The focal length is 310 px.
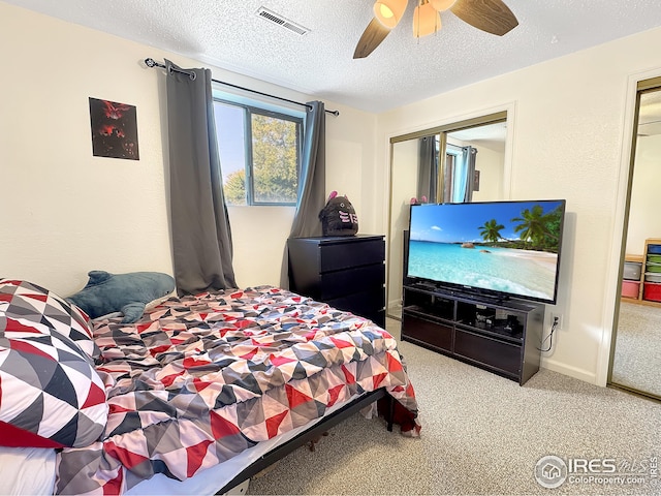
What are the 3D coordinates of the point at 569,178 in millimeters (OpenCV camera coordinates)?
(1779, -519, 2275)

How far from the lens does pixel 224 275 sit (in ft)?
8.29

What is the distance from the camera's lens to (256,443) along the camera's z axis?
110 centimetres

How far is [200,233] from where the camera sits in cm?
241

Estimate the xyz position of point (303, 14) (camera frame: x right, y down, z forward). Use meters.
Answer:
(-0.16, -1.37, 1.80)

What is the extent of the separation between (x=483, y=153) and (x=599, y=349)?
1850 millimetres

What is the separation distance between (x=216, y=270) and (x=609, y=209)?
289 centimetres

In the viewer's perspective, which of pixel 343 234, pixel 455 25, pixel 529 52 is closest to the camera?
pixel 455 25

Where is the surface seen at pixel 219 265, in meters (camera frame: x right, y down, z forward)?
(-0.88, 0.14, 2.44)

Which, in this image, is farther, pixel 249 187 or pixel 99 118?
pixel 249 187

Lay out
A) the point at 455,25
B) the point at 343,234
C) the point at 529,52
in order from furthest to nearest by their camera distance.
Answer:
the point at 343,234 > the point at 529,52 > the point at 455,25

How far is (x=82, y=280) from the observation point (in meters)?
2.01

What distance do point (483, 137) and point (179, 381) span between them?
3.11 m

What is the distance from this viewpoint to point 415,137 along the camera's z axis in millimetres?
3354

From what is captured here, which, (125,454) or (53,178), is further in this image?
(53,178)

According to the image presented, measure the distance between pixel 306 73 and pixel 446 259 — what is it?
201 centimetres

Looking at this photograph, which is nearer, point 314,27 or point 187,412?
point 187,412

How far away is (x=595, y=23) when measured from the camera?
187cm

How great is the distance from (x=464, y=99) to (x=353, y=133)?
1.17 metres

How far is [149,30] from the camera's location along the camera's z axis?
1.98 meters

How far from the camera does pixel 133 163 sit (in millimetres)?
2170

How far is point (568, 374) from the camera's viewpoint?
7.75 feet

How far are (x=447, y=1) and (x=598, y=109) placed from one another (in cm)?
150
